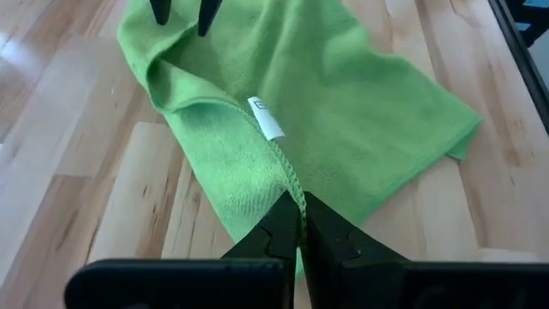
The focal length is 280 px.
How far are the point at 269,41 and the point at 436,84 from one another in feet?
0.504

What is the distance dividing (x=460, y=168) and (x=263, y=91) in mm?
173

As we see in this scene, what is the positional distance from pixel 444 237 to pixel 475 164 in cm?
7.4

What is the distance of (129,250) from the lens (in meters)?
0.178

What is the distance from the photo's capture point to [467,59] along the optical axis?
0.285 meters

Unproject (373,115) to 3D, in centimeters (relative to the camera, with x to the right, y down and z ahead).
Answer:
(8.1, -3.5, 23.3)

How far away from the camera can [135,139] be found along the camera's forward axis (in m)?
0.213

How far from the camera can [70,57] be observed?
242 millimetres

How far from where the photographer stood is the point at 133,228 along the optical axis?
0.184m

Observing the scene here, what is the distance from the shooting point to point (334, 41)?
0.249 m

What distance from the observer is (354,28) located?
254mm

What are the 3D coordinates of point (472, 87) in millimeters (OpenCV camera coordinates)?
(191, -68, 268)

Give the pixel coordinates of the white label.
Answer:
(267, 119)

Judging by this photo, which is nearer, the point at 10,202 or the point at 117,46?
the point at 10,202

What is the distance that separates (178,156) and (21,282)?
118 mm

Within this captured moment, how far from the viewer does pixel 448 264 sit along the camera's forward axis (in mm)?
36

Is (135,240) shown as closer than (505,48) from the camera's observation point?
Yes

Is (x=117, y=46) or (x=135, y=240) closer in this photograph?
(x=135, y=240)
